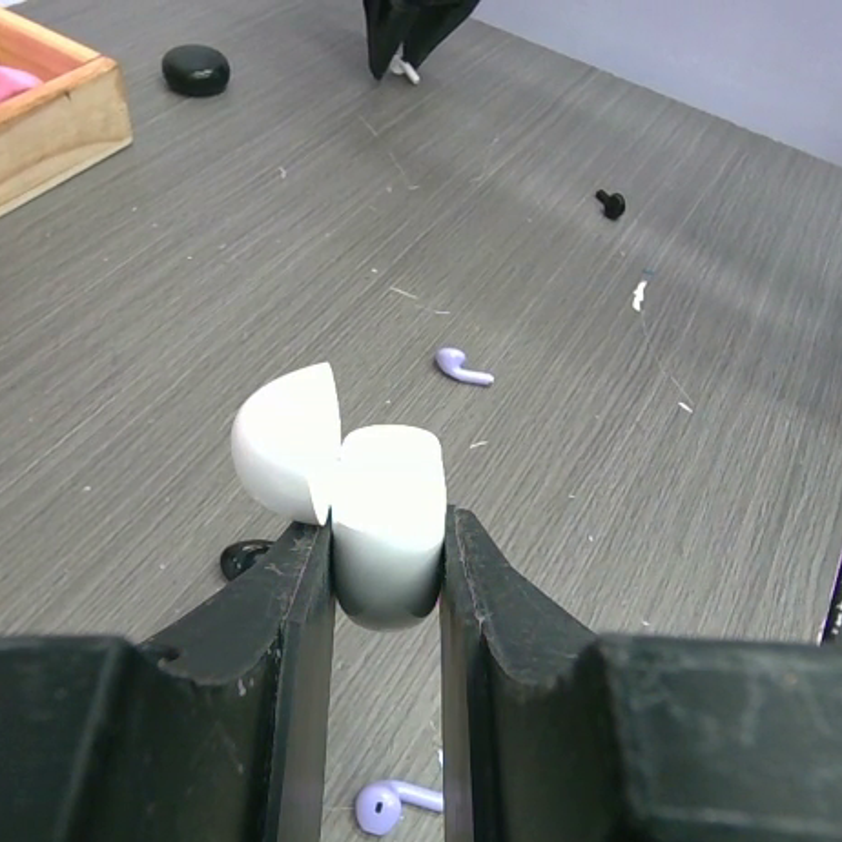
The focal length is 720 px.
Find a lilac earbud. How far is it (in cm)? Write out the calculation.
Location: (381, 800)
Edge pixels: (358, 817), (427, 789)
Size in the image = sqrt((427 - 358)**2 + (817 - 789)**2) = 74 px
Actual size ~ 2.6 cm
Depth = focal length * actual size / size in the image = 720 * 2.6 / 74 = 25.3 cm
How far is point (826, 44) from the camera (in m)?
0.582
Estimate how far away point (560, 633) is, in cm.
8.2
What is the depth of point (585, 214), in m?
0.494
